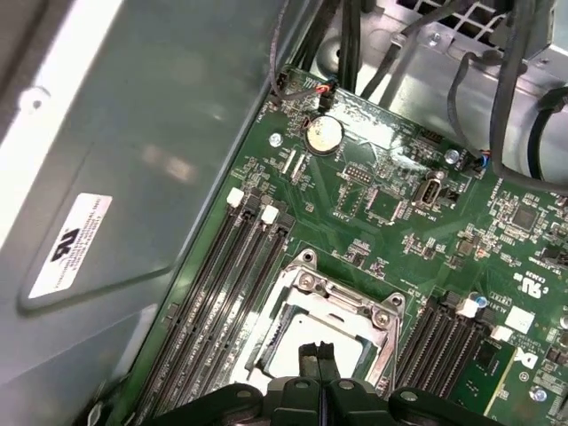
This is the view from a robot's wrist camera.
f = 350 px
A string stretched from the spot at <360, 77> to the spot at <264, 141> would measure eight centimetres.
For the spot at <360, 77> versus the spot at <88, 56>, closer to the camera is the spot at <88, 56>.
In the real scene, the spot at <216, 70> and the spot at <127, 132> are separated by five centimetres, point to point.
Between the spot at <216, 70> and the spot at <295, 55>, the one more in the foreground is the spot at <216, 70>.
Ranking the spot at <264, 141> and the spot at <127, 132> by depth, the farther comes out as the spot at <264, 141>.
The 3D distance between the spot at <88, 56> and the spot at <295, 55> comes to seventeen centimetres.
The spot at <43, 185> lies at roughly seven centimetres from the camera.
